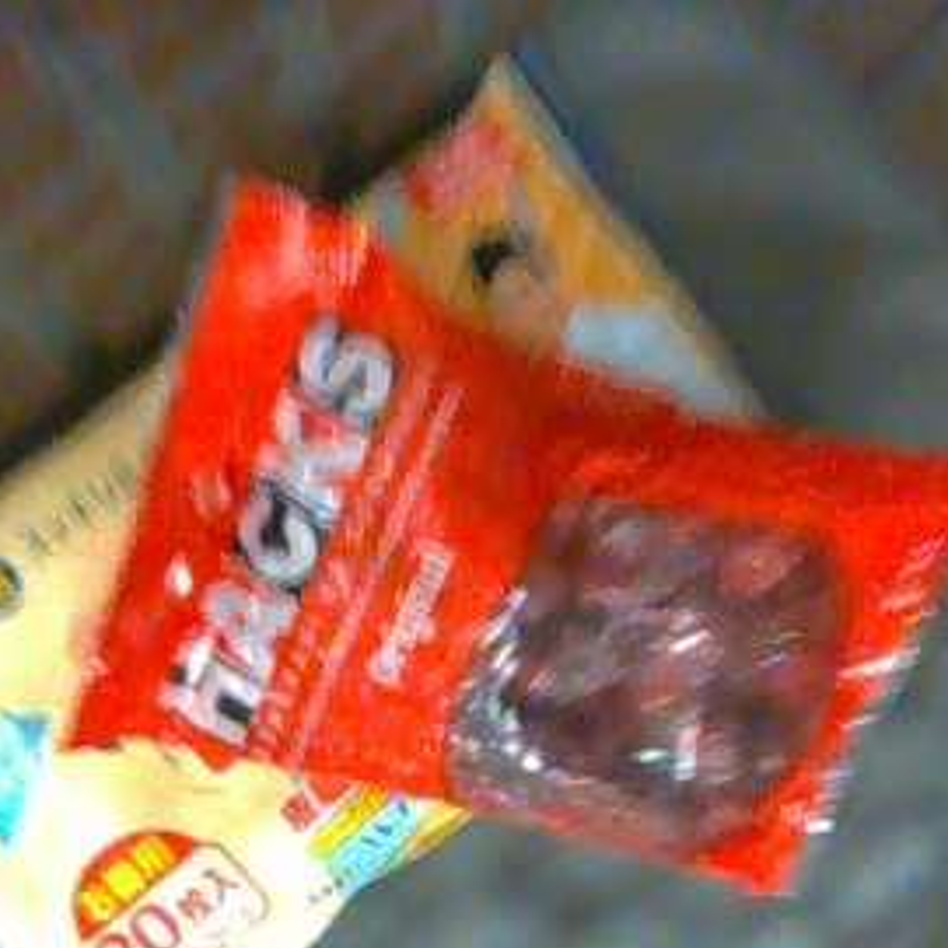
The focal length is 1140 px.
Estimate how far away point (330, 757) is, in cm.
23.5
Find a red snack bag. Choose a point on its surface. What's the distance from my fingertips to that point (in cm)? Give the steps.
Where the fingertips would meet: at (408, 863), depth ≈ 9.5 cm
Red snack bag: at (536, 599), depth ≈ 22.6 cm
Ahead = object depth − fingertip depth = 22.6 − 9.5 = 13.1 cm
Right of the fingertips ≈ 2.4 cm
Down from the fingertips ≈ -0.6 cm
Distance = √(ahead² + right² + down²) = √(13.1² + 2.4² + (-0.6)²) = 13.3 cm
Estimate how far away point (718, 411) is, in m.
0.26
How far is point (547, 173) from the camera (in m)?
0.26
